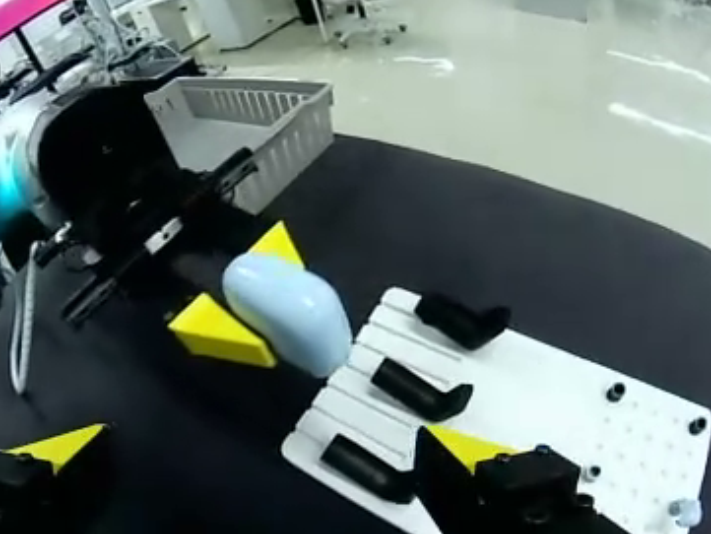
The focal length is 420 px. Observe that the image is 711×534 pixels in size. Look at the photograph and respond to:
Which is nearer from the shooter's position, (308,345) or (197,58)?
(308,345)

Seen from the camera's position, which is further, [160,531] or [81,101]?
[160,531]

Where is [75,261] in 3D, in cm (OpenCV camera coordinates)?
(-35.3, -1.1, 44.6)

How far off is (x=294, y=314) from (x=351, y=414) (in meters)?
0.163

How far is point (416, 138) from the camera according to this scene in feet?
5.991

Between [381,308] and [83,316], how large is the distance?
214 mm

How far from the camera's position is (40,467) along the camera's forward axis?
52 mm

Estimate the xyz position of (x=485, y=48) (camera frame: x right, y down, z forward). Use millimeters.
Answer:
(938, -1466, 2462)

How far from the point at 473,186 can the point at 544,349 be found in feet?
0.632

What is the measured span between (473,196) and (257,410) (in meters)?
0.280

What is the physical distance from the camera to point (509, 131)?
1.774 metres

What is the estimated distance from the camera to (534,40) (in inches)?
98.51

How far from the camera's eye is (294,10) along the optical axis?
344.0 cm

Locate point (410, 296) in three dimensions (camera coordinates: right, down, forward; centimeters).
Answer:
(4.4, 2.3, 32.6)

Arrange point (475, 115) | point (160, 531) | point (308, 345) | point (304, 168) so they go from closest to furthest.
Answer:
point (308, 345)
point (160, 531)
point (304, 168)
point (475, 115)

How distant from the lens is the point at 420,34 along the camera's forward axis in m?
2.766

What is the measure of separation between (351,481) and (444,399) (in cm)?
7.8

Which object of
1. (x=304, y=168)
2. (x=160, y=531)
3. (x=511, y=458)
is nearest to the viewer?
(x=511, y=458)

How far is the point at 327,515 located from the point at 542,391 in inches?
6.41

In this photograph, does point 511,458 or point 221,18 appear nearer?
point 511,458

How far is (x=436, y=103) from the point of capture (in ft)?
6.635

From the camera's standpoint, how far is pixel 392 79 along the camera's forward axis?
7.492ft

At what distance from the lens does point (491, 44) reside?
2.503 meters
